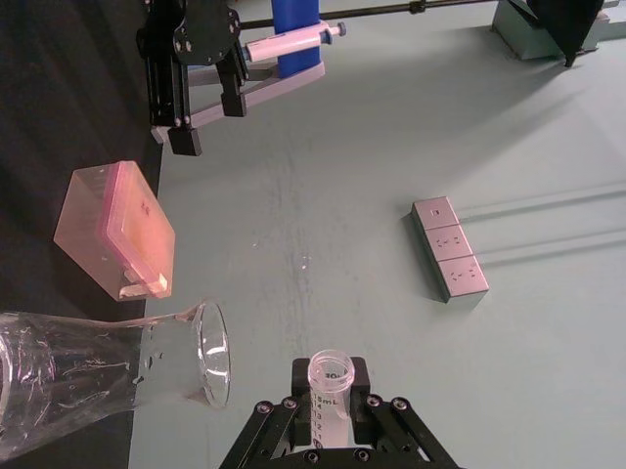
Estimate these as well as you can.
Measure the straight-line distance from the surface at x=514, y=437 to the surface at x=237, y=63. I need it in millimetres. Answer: 741 millimetres.
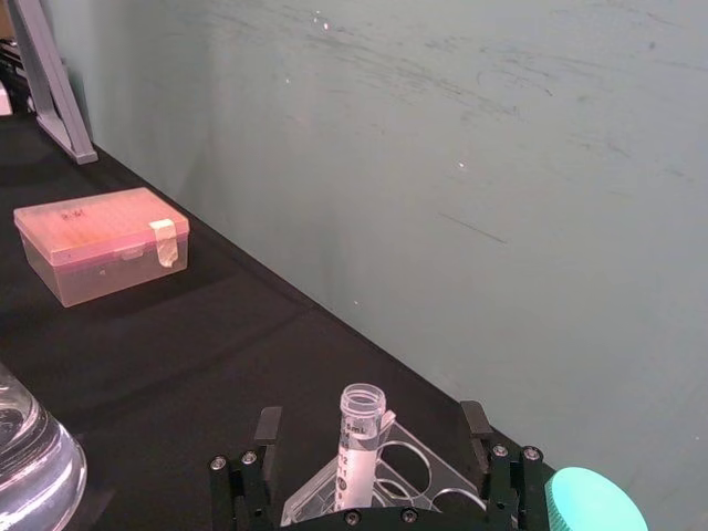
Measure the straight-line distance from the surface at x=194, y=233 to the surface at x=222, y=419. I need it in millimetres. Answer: 236 millimetres.
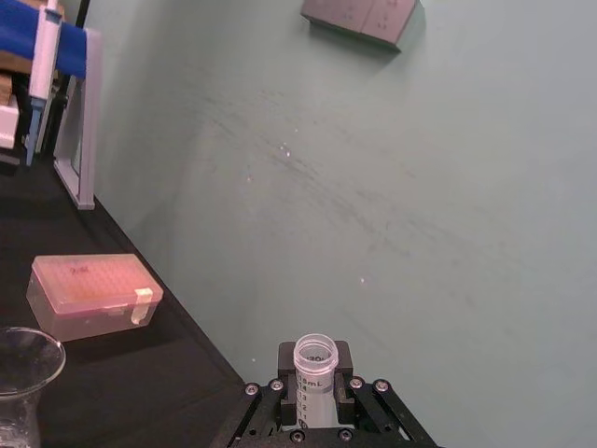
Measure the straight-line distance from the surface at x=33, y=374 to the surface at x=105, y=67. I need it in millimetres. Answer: 1472 millimetres.
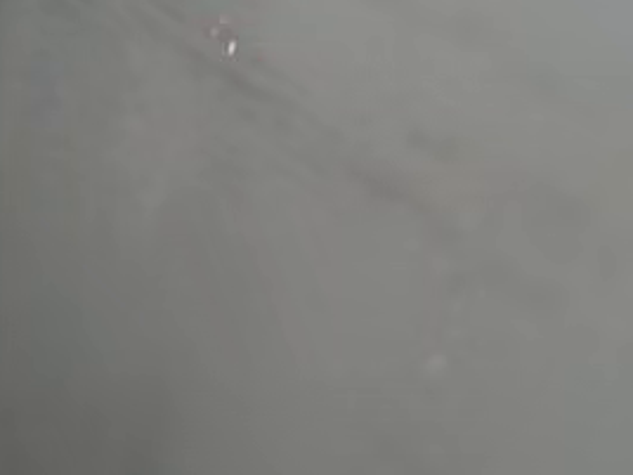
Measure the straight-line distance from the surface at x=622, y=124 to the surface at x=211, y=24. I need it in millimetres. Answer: 391 millimetres.
